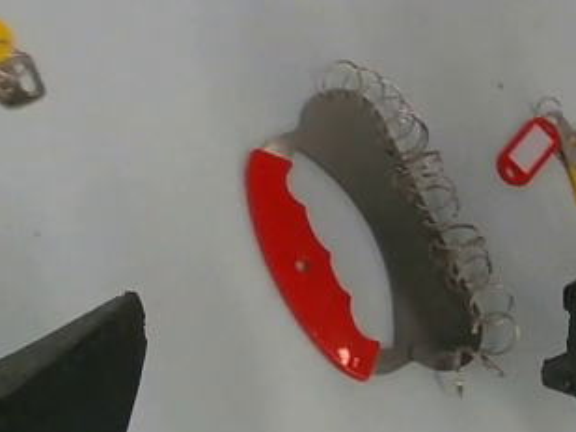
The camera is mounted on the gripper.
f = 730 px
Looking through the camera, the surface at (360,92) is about 37.5 cm away.
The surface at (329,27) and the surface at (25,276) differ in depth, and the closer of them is the surface at (25,276).
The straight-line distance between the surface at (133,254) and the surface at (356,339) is 10.6 cm.
